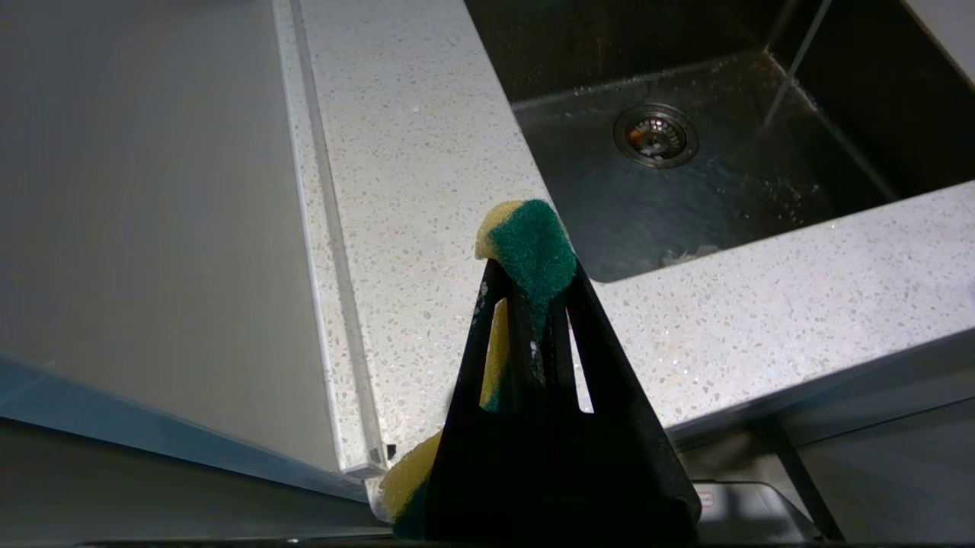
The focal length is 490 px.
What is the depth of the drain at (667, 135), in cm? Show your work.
Real span ~ 12.0 cm
Endpoints: (614, 135), (697, 135)
Apparent span = 697 - 614 = 83 px
Distance from the camera = focal length * real span / apparent span = 490 * 12.0 / 83 = 70.8 cm
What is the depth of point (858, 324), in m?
0.330
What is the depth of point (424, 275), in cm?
35.2
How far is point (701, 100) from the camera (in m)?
0.735
